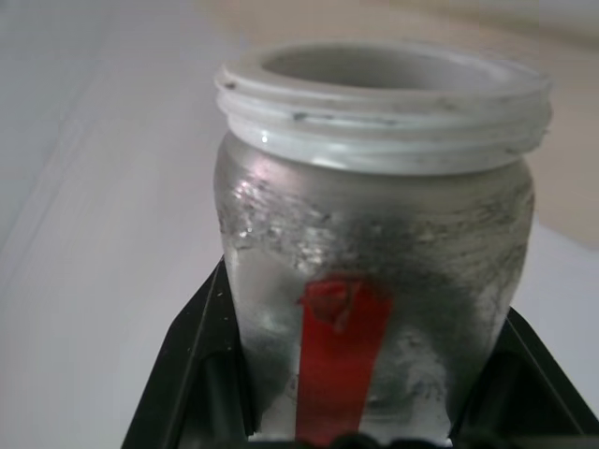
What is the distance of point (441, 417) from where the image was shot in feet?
0.208

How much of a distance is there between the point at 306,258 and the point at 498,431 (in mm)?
46

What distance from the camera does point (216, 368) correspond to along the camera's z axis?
0.058 meters

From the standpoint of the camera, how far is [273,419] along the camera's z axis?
6.6cm

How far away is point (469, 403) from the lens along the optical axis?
63mm

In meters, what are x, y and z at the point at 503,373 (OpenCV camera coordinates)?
(0.035, 0.025, 0.062)

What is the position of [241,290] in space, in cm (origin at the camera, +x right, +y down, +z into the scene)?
(-0.9, 1.0, 5.8)

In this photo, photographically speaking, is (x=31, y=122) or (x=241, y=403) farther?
(x=31, y=122)

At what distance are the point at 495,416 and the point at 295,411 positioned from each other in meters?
0.035

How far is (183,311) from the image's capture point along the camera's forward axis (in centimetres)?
6.4

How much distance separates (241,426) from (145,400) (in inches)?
0.65

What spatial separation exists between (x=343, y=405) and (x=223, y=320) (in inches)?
0.96

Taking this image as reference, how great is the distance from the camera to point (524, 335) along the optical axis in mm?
65

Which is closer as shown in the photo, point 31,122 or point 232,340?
point 232,340

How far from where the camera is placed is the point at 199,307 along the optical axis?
0.213 feet

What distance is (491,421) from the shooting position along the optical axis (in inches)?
2.48

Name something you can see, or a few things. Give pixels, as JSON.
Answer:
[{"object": "jar", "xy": [375, 261]}]
